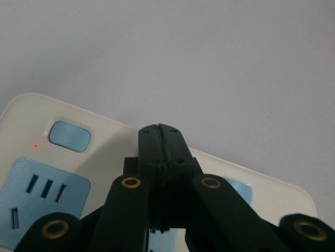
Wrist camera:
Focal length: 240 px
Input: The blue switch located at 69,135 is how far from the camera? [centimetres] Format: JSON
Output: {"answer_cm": 10.9}
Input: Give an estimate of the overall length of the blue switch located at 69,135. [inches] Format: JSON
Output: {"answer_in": 0.7}
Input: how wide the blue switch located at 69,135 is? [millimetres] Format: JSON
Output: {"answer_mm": 12}
